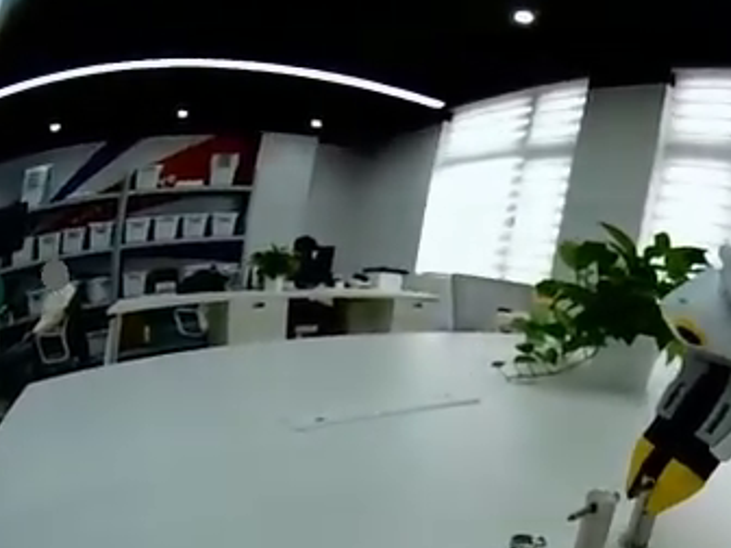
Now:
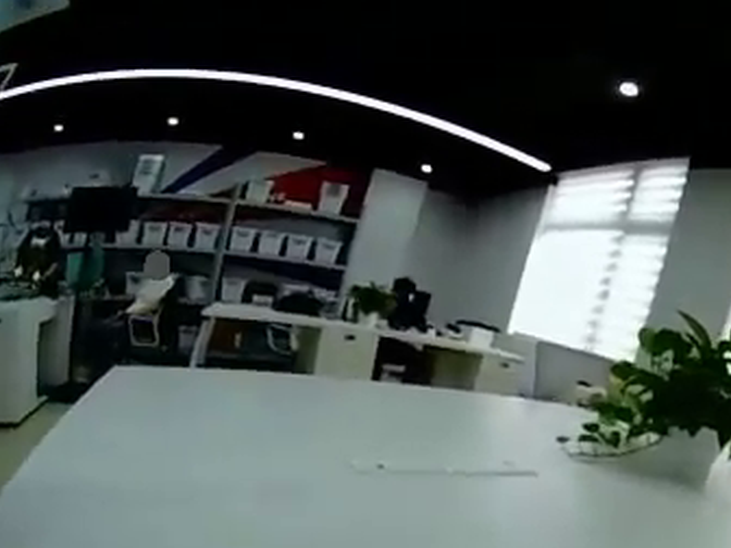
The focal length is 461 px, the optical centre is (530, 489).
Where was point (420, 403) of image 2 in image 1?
[344, 351]
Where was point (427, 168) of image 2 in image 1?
[317, 123]
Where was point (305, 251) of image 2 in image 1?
[202, 228]
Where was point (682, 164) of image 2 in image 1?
[581, 85]
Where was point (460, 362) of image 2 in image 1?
[372, 309]
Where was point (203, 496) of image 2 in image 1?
[144, 490]
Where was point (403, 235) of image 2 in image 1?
[299, 194]
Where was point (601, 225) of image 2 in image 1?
[501, 153]
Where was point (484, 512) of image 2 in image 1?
[438, 446]
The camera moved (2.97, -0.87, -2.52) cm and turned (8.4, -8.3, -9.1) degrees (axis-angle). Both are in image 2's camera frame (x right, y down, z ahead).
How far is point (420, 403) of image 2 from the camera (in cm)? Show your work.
In image 1: (344, 351)
Lens distortion: too large to triangulate
Depth ~ 100.1 cm
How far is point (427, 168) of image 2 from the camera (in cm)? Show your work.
In image 1: (317, 123)
Lens distortion: too large to triangulate
Depth ~ 456.6 cm
